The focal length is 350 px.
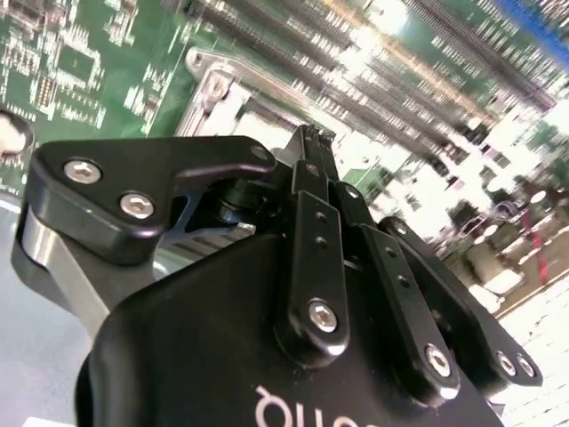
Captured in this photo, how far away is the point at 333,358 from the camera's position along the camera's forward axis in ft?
0.217

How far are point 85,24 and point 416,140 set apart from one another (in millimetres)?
160

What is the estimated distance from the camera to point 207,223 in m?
0.112

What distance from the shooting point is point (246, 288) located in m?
0.075

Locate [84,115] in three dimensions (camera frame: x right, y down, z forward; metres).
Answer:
(-0.097, -0.047, 0.170)

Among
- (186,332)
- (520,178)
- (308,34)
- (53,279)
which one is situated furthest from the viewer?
(520,178)

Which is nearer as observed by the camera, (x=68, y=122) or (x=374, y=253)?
(x=374, y=253)

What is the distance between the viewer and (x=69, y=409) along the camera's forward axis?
14.3 centimetres

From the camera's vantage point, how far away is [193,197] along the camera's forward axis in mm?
102

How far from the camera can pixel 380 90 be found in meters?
0.163

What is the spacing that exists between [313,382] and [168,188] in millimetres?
53

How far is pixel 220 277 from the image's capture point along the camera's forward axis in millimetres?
74

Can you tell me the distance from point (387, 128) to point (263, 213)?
9.0cm

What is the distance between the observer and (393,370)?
0.246 feet

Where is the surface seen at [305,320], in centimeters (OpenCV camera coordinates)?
(0.4, 2.0, 6.6)

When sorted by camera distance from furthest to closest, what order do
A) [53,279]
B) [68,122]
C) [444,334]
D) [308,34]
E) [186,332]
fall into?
[68,122], [308,34], [444,334], [53,279], [186,332]

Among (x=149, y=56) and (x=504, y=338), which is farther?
(x=149, y=56)

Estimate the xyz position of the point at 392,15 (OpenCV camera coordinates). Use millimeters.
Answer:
(46, -82, 145)

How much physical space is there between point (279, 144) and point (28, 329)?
0.466 ft

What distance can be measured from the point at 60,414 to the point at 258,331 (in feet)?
0.415

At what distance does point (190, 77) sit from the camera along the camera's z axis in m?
0.160

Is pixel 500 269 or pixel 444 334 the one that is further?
pixel 500 269

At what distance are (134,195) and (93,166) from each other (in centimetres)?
1.1
